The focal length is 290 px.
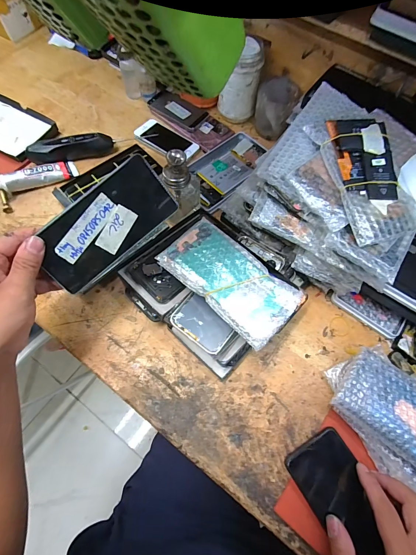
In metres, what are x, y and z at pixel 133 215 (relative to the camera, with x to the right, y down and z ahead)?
(-0.082, -0.068, 0.321)

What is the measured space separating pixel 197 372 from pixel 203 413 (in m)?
0.05

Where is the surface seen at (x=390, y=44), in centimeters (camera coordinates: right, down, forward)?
(22.0, -28.2, 35.1)

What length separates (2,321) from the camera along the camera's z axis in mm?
263

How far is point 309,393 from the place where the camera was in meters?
0.38

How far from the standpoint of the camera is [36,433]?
3.067 ft

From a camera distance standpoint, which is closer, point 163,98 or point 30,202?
point 30,202

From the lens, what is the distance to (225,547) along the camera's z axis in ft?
1.22

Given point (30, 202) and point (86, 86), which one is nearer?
point (30, 202)

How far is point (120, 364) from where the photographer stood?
1.277 ft

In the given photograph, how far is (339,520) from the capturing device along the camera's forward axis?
300 millimetres

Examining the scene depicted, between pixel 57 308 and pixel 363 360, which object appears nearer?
pixel 363 360

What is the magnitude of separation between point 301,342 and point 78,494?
93.0cm

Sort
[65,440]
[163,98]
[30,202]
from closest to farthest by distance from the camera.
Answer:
[30,202], [163,98], [65,440]

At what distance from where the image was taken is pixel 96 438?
96.5 centimetres

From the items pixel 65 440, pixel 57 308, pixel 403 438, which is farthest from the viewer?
pixel 65 440

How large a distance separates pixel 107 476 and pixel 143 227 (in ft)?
3.13

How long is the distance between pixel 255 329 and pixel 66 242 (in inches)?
9.01

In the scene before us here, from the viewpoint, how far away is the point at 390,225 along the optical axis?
0.31 m

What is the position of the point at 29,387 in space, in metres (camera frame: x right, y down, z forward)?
(-0.617, 0.380, 1.007)

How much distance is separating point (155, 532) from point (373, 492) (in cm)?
28.7

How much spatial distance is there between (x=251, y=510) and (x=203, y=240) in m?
0.32

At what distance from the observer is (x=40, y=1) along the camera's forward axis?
0.22 metres
